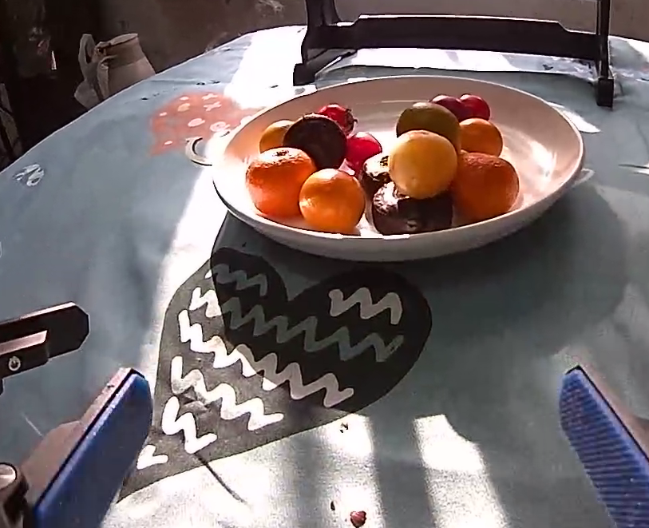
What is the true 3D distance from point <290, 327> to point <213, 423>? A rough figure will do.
~7cm.
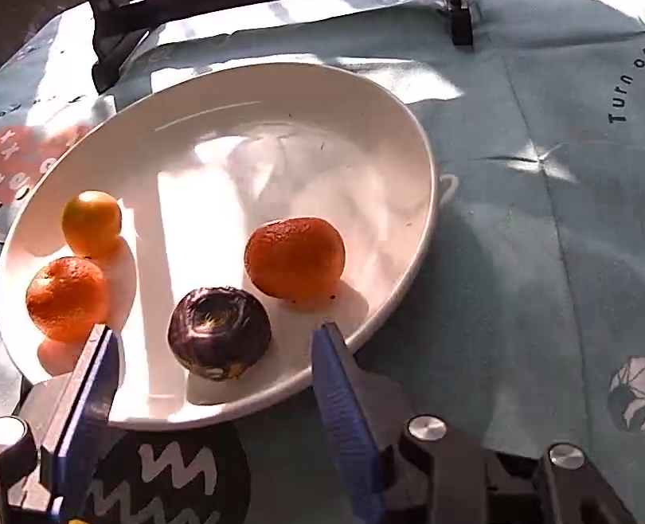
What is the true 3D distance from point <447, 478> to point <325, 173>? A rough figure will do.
~23cm.
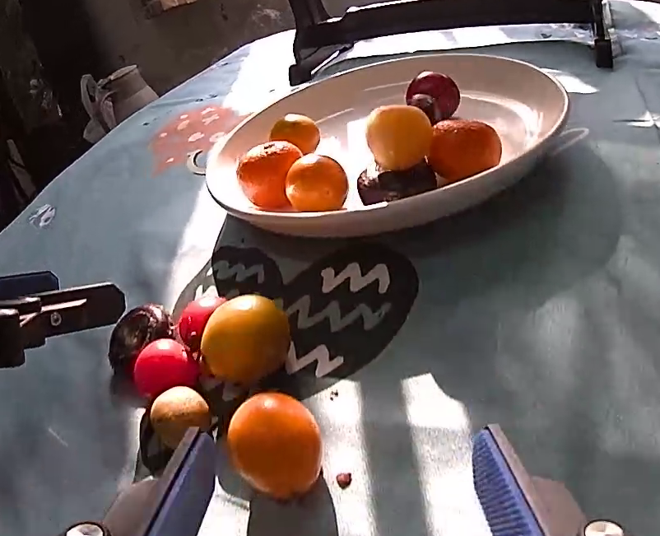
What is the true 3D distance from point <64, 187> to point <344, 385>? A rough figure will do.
~47cm.
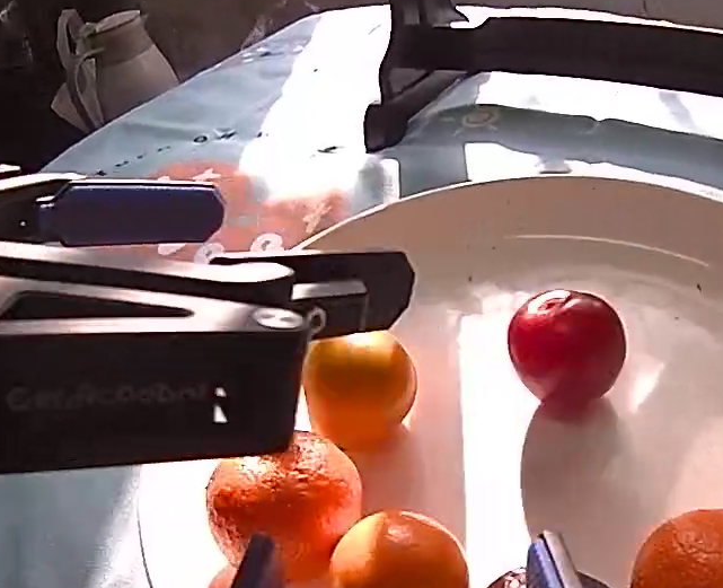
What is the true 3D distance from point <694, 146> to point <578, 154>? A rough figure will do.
~7cm.
